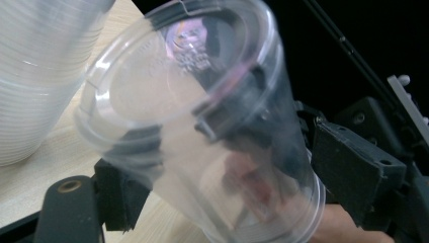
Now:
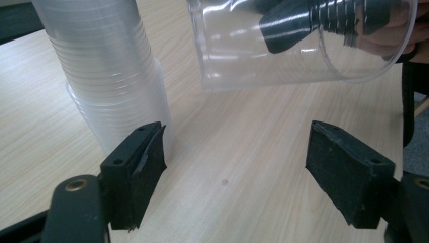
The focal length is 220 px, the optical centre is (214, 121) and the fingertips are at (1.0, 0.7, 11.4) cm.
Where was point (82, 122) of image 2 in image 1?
out of view
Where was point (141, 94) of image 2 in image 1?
[42, 89]
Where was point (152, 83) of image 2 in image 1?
[62, 86]
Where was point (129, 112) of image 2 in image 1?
[12, 97]
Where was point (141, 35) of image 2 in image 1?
[90, 42]
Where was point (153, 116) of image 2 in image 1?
[38, 115]
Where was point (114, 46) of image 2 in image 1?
[55, 31]
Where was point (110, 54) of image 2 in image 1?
[43, 34]
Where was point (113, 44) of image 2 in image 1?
[55, 29]
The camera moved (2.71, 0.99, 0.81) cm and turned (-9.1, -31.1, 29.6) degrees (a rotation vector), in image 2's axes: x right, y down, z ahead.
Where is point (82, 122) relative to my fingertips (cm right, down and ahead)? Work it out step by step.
In image 1: out of view, so can't triangulate
Depth by eye ≈ 26.0 cm
Right of the camera ≈ -15.7 cm
Down from the camera ≈ 0.0 cm
From the fingertips = (right, down, depth) - fingertips = (-15.7, 0.0, 26.0) - (1.0, 0.7, 11.4) = (-16.7, -0.7, 14.6) cm
If I closed now, would that point be between the fingertips? no
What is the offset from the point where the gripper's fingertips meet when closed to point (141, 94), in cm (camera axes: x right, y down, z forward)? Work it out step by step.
In image 1: (42, 89)
Lens distortion: small
Without the rotation = (42, 89) rotated by (9.1, 31.1, -29.6) degrees = (180, 109)
Parallax in x = 180 - 141 = 39 px
Pixels from centre = 180 - 214 = -34 px
Depth = (focal length * move right - pixels from centre * move ahead) / parallax = (220 * 2.71 - (-34) * 0.81) / 39 = (596.2 - (-27.54)) / 39 = 623.74 / 39 = 16.0 cm
Right of the camera = (x - centre x) * depth / focal length = (141 - 214) * 16.0 / 220 = -5.3 cm
Down from the camera = (y - centre y) * depth / focal length = (94 - 121) * 16.0 / 220 = -2.0 cm
From the fingertips = (right, down, depth) - fingertips = (-5.3, -2.0, 16.0) - (1.0, 0.7, 11.4) = (-6.3, -2.7, 4.6) cm
If I closed now, would that point be between the fingertips? no
